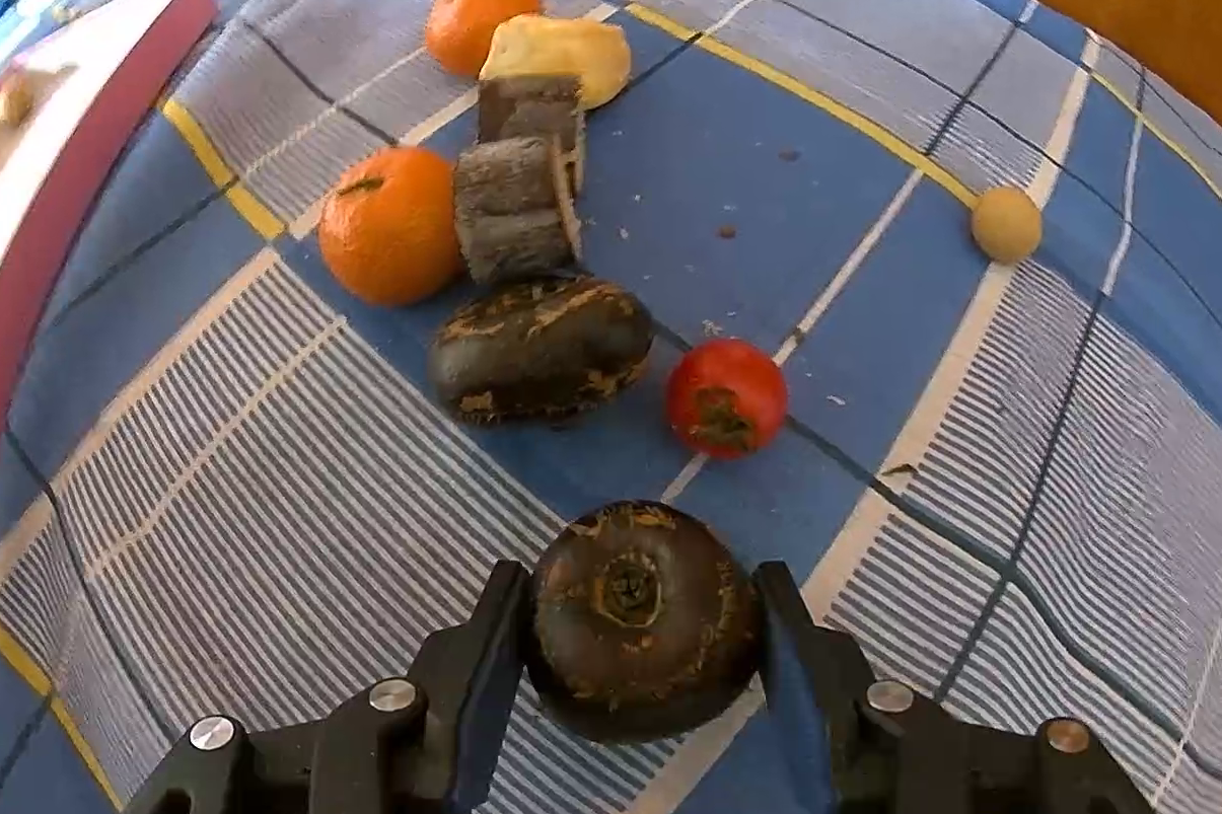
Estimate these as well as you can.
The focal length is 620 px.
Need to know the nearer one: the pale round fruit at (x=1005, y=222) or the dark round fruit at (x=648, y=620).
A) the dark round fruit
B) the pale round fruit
A
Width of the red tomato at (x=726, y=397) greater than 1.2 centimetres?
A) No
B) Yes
B
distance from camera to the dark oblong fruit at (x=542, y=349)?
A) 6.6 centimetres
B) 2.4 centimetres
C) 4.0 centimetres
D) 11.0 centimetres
D
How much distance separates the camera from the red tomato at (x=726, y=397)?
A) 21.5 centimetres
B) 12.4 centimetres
B
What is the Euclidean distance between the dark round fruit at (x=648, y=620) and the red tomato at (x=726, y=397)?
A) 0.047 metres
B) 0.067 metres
A
